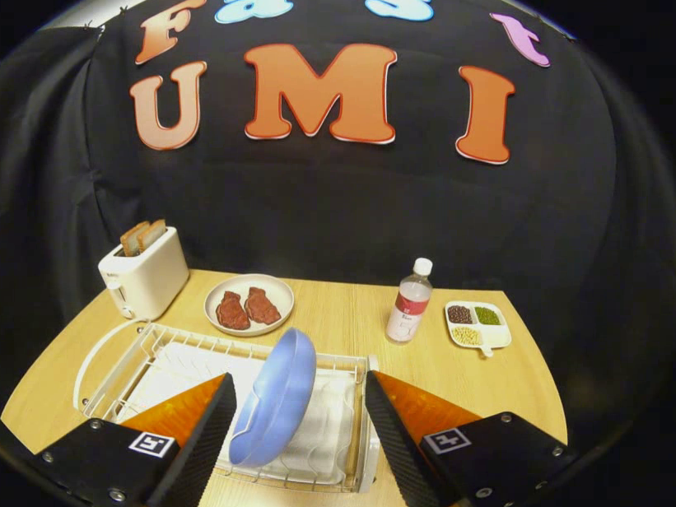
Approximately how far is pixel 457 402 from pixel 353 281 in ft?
1.54

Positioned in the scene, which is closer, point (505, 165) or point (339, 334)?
point (339, 334)

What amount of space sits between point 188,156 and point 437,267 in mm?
752

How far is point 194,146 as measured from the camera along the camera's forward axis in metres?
0.58

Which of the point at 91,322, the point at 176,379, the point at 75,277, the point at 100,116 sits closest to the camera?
the point at 176,379

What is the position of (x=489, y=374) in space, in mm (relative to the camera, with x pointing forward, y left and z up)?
(410, -304, -257)

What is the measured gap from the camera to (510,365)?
0.43 meters

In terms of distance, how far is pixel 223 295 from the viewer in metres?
0.56

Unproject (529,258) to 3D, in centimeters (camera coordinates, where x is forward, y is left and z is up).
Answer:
(67.0, -59.1, -0.6)

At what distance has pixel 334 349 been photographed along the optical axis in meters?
0.46

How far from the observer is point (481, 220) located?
0.63 metres

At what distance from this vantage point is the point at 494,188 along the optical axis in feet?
1.91

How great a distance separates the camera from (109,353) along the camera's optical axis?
1.128 feet

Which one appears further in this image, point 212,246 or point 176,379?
point 212,246

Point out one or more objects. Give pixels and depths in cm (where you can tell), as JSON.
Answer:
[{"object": "wooden table", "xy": [488, 379], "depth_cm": 40.0}, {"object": "blue plate", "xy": [276, 400]}, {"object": "water bottle", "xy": [410, 303]}, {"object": "white toaster", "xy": [145, 272], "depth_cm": 41.6}, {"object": "white wire dish rack", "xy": [151, 355]}]

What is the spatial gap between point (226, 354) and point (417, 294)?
338mm

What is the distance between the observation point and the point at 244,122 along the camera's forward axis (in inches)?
21.34
